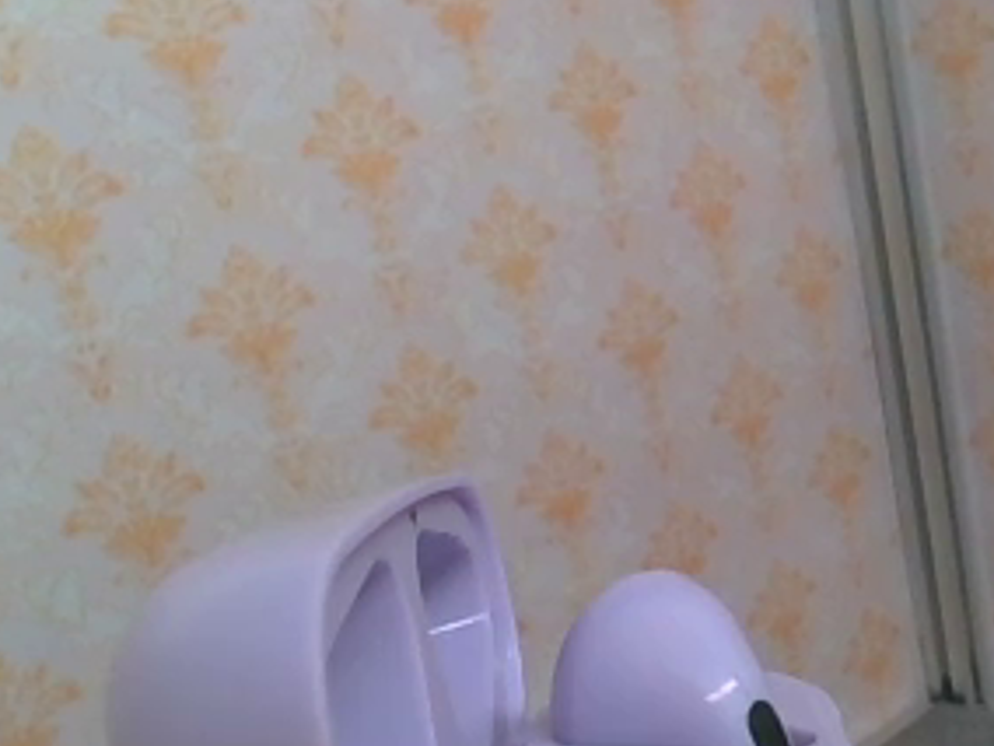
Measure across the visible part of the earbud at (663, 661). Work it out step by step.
True size ≈ 1.2 cm
Opposite edges: (560, 655), (759, 667)
Size in the image = √((759 − 560)² + (667 − 655)²) = 199 px
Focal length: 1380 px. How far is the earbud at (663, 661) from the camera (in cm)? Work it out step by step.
Depth = focal length × true size ÷ size in the image = 1380 × 1.2 ÷ 199 = 8.3 cm
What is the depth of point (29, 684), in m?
0.528
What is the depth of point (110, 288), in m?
0.543
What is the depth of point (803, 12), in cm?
82.0
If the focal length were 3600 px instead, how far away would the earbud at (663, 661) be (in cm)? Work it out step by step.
Depth = focal length × true size ÷ size in the image = 3600 × 1.2 ÷ 199 = 21.7 cm
